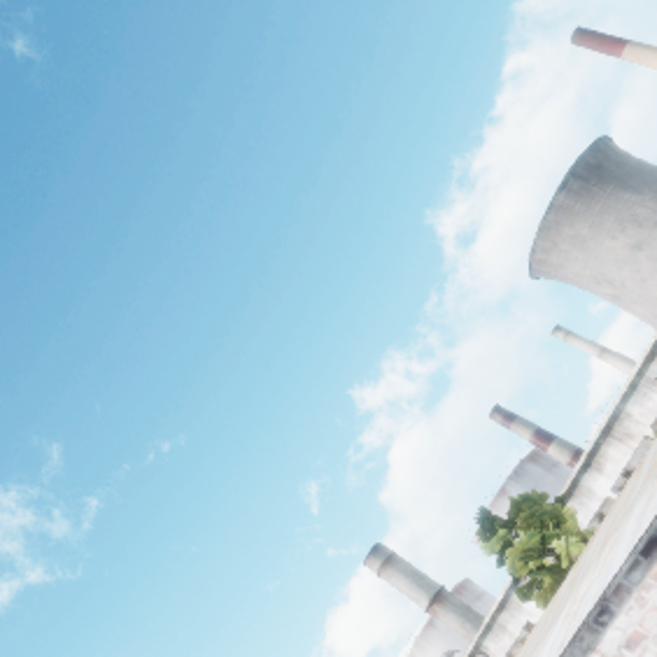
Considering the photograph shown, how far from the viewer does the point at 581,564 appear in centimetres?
1256

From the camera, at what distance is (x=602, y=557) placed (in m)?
9.80

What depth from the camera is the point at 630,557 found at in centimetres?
768

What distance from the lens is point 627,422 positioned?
40863mm

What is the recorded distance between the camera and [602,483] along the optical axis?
138ft

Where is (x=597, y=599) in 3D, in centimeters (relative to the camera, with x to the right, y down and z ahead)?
(274, 285, 765)

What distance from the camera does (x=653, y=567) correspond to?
7566 mm

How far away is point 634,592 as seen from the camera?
769 cm

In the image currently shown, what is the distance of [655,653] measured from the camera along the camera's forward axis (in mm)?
7638

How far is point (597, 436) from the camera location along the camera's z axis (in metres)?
41.4
